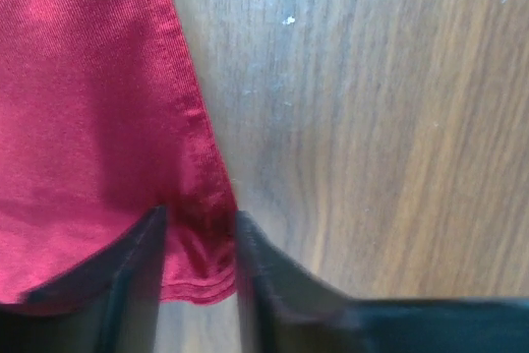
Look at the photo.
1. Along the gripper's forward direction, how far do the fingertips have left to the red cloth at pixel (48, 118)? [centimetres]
1.4 centimeters
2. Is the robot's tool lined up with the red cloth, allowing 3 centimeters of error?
no
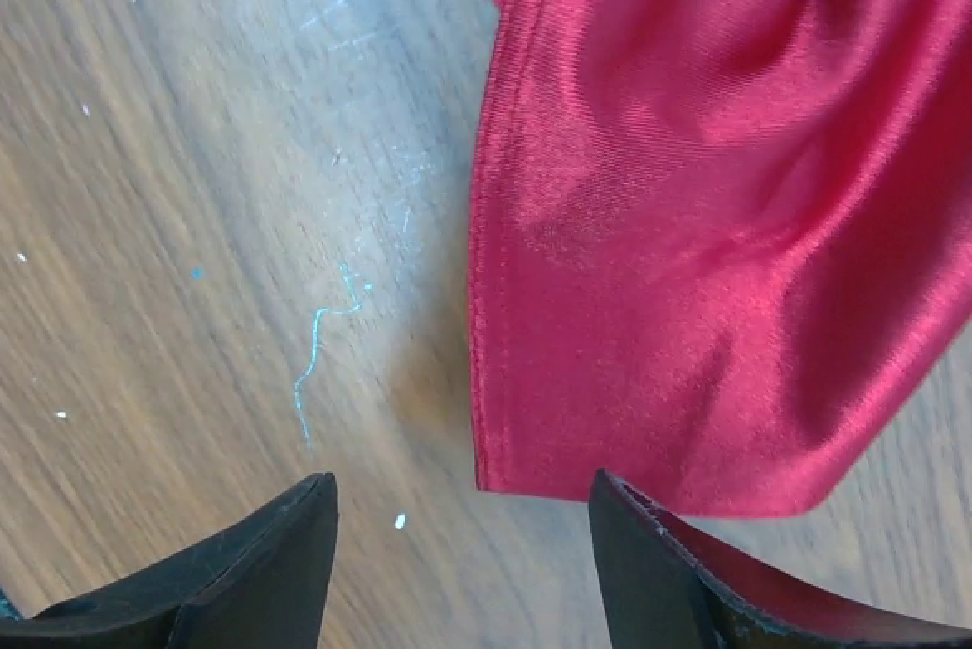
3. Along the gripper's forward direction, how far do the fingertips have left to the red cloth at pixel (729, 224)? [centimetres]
4.7 centimeters
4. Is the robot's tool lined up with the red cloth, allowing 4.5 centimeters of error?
no
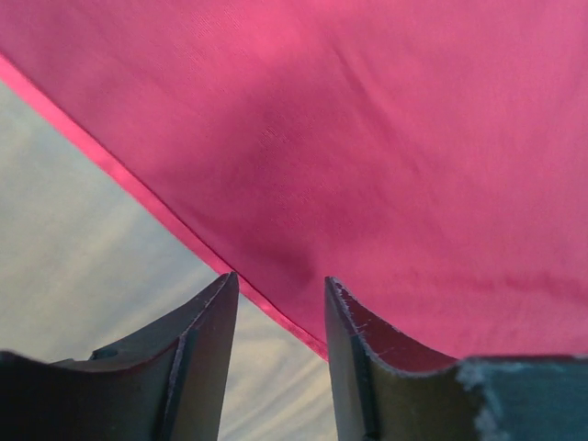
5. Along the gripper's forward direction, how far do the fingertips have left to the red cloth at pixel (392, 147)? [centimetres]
4.2 centimeters
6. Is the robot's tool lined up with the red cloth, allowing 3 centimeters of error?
no
